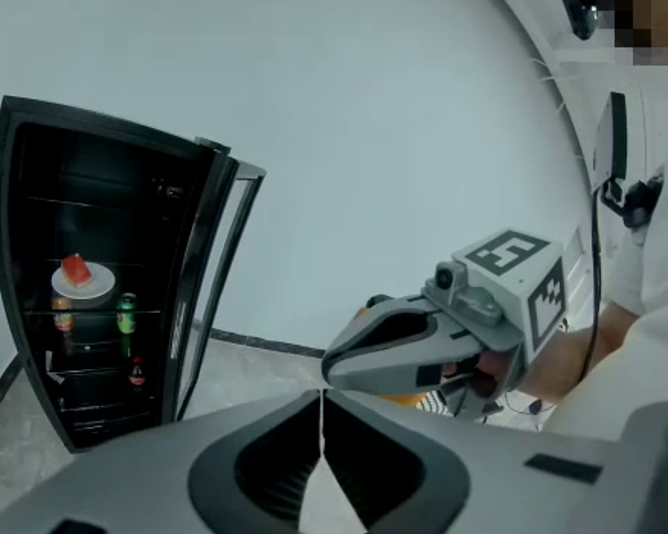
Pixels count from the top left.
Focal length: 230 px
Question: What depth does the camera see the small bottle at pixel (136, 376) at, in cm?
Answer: 53.2 centimeters

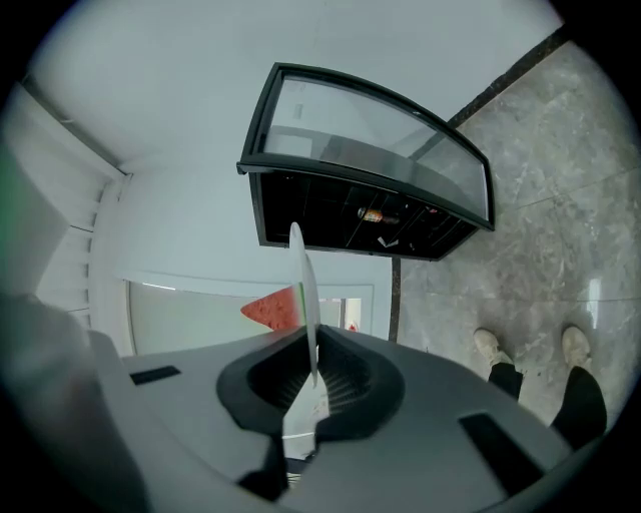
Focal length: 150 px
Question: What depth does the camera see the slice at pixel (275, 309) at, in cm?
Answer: 13.4 centimeters

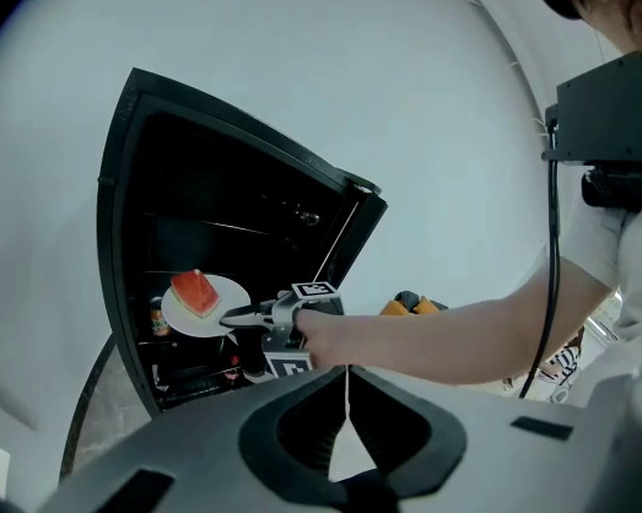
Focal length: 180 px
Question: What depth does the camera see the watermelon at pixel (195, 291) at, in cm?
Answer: 28.2 centimeters

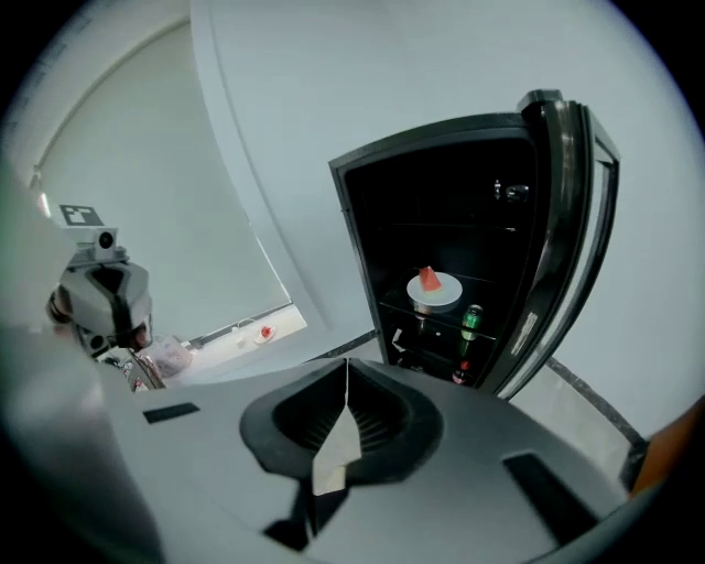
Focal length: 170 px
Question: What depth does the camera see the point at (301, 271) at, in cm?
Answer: 82.3 centimeters

